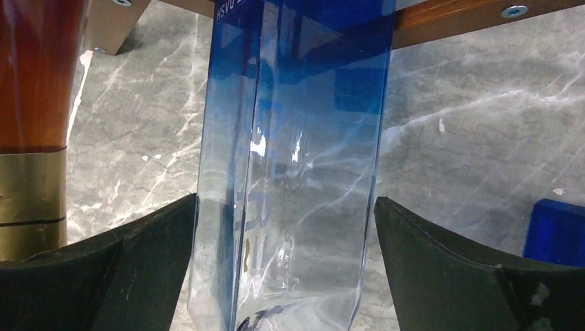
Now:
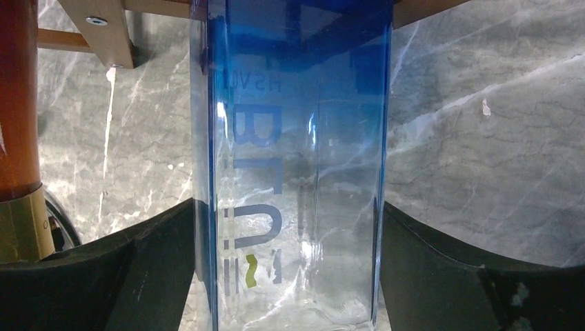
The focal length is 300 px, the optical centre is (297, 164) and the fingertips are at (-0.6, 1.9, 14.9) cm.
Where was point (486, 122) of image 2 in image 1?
[441, 137]
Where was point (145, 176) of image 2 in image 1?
[114, 166]
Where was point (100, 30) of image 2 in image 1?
[117, 10]
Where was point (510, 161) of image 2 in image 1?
[458, 170]
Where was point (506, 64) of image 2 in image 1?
[457, 93]
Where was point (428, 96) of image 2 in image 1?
[398, 111]
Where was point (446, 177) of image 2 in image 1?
[409, 180]
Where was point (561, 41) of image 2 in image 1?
[495, 80]
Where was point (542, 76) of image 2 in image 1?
[482, 105]
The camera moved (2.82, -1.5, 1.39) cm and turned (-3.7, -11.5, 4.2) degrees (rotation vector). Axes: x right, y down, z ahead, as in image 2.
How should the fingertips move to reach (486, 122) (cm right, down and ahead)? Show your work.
Same point in image 1: (441, 137)
Lens distortion: small
Corrected for the turn = (441, 137) rotated by (3.7, 11.5, -4.2) degrees = (523, 98)
Parallax in x = 523 - 486 = 37 px
Pixels from centre = 523 - 297 = 226 px
Depth = (focal length * move right - pixels from centre * move ahead) / parallax = (300 * 2.82 - 226 * 1.39) / 37 = (846 - 314.14) / 37 = 531.86 / 37 = 14.4 cm
Right of the camera = (x - centre x) * depth / focal length = (486 - 297) * 14.4 / 300 = 9.1 cm
Down from the camera = (y - centre y) * depth / focal length = (122 - 164) * 14.4 / 300 = -2.0 cm
From the fingertips = (right, down, depth) - fingertips = (9.1, -2.0, 14.4) - (-0.6, 1.9, 14.9) = (9.7, -3.9, -0.5) cm
Would the fingertips close on that exact spot? no
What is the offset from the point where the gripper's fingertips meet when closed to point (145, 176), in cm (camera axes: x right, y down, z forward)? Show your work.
Same point in image 1: (114, 166)
Lens distortion: small
Corrected for the turn = (114, 166) rotated by (3.7, 11.5, -4.2) degrees = (188, 157)
Parallax in x = 188 - 145 = 43 px
Pixels from centre = 188 - 297 = -109 px
Depth = (focal length * move right - pixels from centre * move ahead) / parallax = (300 * 2.82 - (-109) * 1.39) / 43 = (846 - (-151.51)) / 43 = 997.51 / 43 = 23.2 cm
Right of the camera = (x - centre x) * depth / focal length = (145 - 297) * 23.2 / 300 = -11.8 cm
Down from the camera = (y - centre y) * depth / focal length = (176 - 164) * 23.2 / 300 = 0.9 cm
From the fingertips = (right, down, depth) - fingertips = (-11.8, 0.9, 23.2) - (-0.6, 1.9, 14.9) = (-11.2, -1.0, 8.3) cm
Would the fingertips close on that exact spot? no
